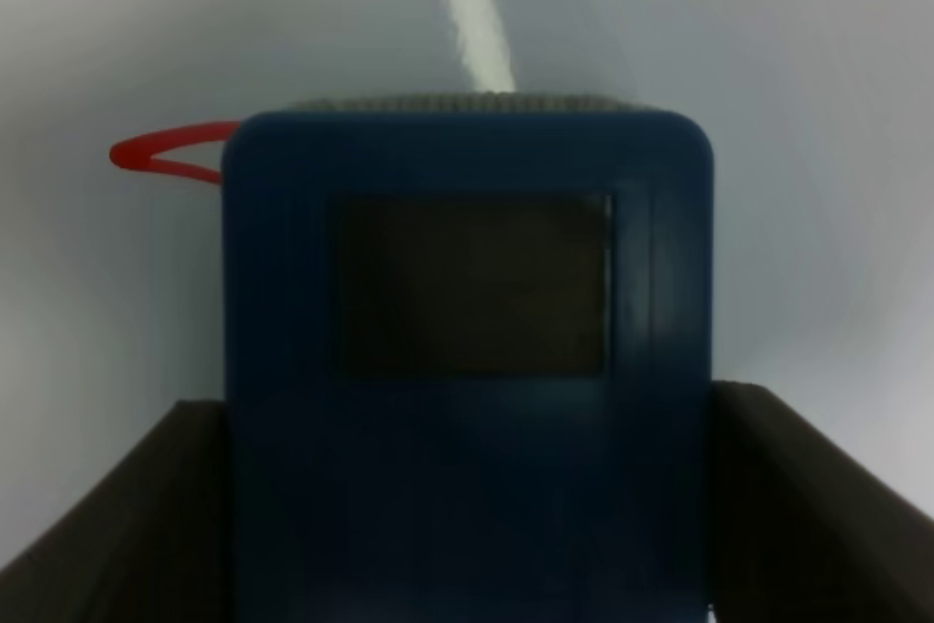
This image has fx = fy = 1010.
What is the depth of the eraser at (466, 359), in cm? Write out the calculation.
Actual span ~ 5.3 cm
Edge pixels: (226, 359), (709, 359)
Span in pixels = 709 - 226 = 483 px
Distance from the camera = focal length * actual span / span in pixels = 1010 * 5.3 / 483 = 11.1 cm
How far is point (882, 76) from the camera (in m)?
0.15
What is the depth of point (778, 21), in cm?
14.7
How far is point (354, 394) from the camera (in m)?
0.11
